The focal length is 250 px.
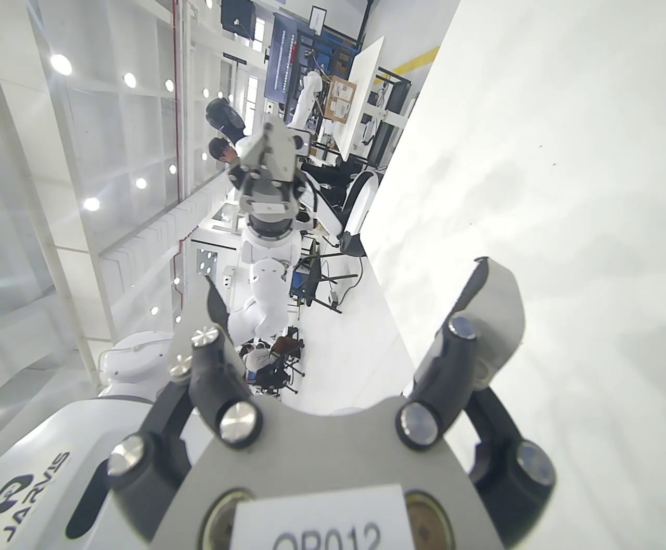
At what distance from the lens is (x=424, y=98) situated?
466mm

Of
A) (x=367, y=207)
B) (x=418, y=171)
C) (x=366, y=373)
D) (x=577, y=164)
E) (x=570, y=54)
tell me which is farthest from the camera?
(x=366, y=373)

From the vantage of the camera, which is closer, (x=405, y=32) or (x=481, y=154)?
(x=481, y=154)

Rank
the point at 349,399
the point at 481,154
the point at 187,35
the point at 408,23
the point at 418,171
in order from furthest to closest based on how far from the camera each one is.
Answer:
1. the point at 187,35
2. the point at 408,23
3. the point at 349,399
4. the point at 418,171
5. the point at 481,154

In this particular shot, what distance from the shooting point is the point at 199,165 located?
5524mm

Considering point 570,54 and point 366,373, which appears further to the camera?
point 366,373

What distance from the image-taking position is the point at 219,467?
0.05 m

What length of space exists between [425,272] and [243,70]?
6.50 meters

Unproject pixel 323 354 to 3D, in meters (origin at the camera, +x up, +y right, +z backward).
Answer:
(-1.232, -0.185, -3.158)

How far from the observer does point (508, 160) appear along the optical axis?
25.6 centimetres

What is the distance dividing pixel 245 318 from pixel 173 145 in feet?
19.73

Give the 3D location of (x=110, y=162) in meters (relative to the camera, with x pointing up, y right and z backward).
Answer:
(1.603, -3.629, -3.652)

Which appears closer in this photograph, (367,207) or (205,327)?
(205,327)

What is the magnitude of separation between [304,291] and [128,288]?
381.1 centimetres

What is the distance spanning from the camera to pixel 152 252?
14.906 feet

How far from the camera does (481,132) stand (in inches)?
11.85

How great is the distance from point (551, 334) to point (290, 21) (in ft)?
17.44

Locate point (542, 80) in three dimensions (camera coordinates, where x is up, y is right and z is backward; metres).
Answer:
(0.185, 0.207, -0.237)

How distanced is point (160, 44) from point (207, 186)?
2.54 meters

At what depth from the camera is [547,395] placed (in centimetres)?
17.8

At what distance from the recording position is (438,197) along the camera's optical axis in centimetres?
35.6

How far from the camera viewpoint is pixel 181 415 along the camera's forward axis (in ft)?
0.25

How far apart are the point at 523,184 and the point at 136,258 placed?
5596 millimetres
